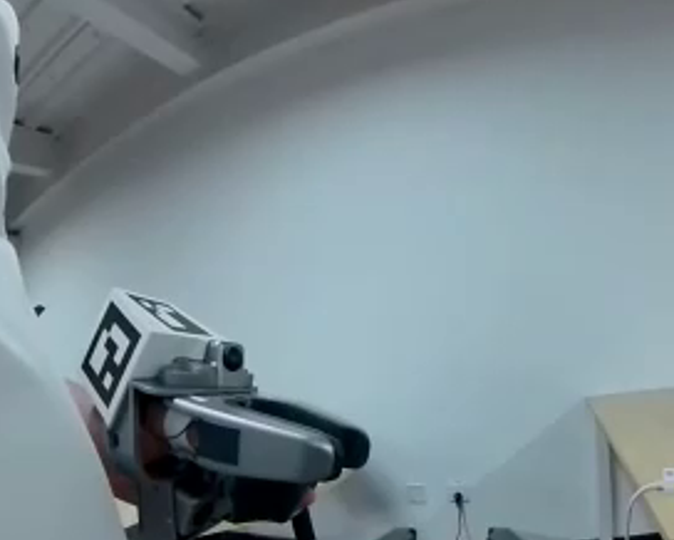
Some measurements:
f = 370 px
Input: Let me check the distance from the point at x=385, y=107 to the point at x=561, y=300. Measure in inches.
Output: About 44.7 in.
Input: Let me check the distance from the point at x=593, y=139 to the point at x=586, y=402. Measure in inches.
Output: About 40.9 in.
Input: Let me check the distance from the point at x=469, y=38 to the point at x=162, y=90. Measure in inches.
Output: About 77.0 in.
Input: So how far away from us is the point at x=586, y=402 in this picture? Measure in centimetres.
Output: About 113.2 cm.
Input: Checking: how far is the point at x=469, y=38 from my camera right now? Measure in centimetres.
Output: About 152.1 cm.
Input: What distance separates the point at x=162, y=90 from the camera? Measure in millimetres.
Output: About 2484 mm.
